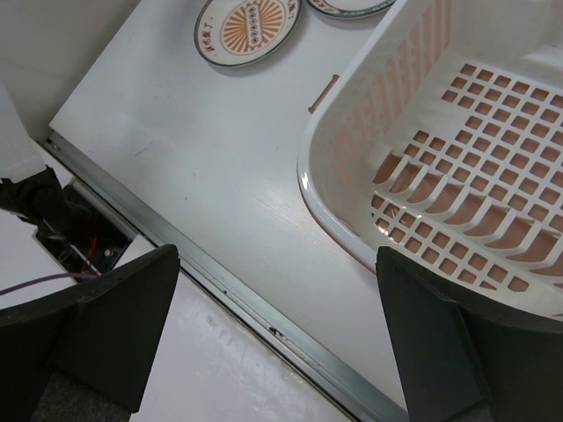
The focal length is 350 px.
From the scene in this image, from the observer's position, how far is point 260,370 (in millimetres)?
420

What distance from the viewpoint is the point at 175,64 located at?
630mm

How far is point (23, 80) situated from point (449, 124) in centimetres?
75.7

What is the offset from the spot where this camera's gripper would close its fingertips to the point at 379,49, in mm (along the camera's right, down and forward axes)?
(91, -169, 173)

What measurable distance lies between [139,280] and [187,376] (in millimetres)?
399

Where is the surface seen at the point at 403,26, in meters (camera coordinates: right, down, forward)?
(0.111, -0.177, 0.332)

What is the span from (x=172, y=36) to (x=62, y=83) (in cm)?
26.1

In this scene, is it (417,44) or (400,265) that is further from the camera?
(417,44)

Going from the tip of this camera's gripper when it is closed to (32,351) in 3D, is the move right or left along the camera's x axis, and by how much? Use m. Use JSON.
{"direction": "left", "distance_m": 0.043}

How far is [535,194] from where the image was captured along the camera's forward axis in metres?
0.373

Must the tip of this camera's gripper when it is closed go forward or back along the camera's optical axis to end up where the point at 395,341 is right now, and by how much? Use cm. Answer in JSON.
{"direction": "back", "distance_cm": 2.7}

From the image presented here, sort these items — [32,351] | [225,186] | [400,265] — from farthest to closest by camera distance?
1. [225,186]
2. [400,265]
3. [32,351]

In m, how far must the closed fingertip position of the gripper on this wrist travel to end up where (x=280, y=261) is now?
0.314

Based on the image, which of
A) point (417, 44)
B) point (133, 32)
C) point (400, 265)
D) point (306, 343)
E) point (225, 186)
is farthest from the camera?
point (133, 32)

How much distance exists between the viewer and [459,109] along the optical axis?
428mm

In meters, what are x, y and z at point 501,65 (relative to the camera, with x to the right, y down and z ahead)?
(0.262, -0.177, 0.421)

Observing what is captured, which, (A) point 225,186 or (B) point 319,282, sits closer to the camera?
(B) point 319,282

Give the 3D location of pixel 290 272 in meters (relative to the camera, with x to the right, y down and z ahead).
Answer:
(0.002, 0.083, 0.450)

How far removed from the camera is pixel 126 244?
1.778 feet

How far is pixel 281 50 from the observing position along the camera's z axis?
0.560 m

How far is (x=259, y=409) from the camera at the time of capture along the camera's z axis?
40.7 centimetres

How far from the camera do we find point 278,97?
1.756 feet

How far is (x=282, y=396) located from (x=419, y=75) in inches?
16.41

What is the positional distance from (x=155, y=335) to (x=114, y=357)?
0.028 meters

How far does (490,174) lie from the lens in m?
0.394

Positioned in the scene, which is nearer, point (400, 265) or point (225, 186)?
point (400, 265)

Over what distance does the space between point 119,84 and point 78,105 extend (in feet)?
0.333
